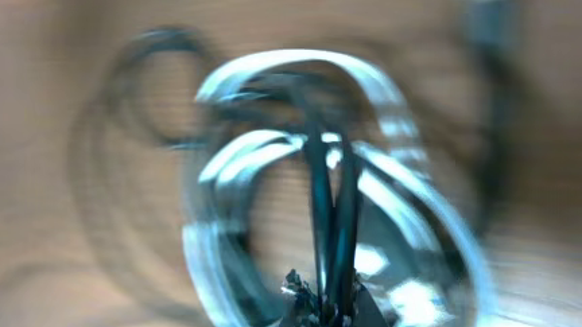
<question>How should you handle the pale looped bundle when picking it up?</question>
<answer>Grip several of its loops together and lift gently so that it doesn't unravel or snag.</answer>
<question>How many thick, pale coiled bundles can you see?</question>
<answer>One</answer>
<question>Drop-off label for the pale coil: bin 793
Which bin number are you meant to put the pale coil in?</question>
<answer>Bin 793</answer>
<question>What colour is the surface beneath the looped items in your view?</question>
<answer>Brown</answer>
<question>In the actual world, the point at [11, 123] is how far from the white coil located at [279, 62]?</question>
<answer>24.7 cm</answer>
